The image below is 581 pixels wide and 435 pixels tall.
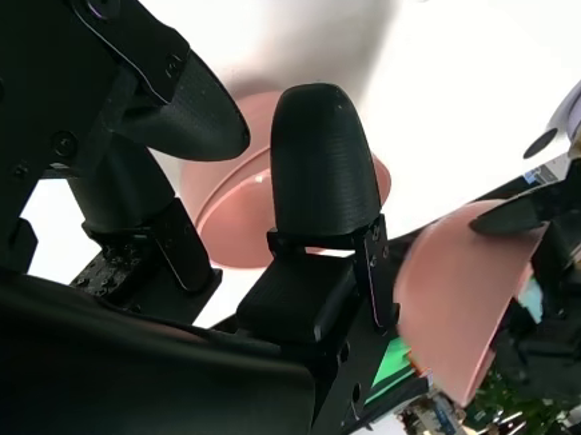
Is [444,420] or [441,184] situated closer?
[441,184]

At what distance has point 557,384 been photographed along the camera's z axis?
0.800 ft

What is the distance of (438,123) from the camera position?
50.6 centimetres

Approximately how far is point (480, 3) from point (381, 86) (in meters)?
0.09

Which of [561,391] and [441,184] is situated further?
[441,184]

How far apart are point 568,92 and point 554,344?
50.7 cm

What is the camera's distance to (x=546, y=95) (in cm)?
60.5

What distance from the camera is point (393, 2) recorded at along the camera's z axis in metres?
0.33

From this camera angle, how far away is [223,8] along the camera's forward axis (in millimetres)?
266

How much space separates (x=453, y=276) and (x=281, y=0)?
170 millimetres

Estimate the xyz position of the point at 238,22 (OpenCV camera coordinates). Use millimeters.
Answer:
(-26, -100, 278)

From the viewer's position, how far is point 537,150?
0.75 meters

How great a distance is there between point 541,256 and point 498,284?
0.167 ft

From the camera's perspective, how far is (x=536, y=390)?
255 millimetres

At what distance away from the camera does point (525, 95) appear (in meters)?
0.57

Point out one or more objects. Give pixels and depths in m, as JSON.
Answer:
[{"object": "held bowl", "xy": [466, 294], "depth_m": 0.260}]

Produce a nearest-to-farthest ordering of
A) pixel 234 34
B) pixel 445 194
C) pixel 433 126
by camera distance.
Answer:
pixel 234 34 → pixel 433 126 → pixel 445 194

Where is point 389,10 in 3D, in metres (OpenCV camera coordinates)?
(0.062, -0.130, 0.333)
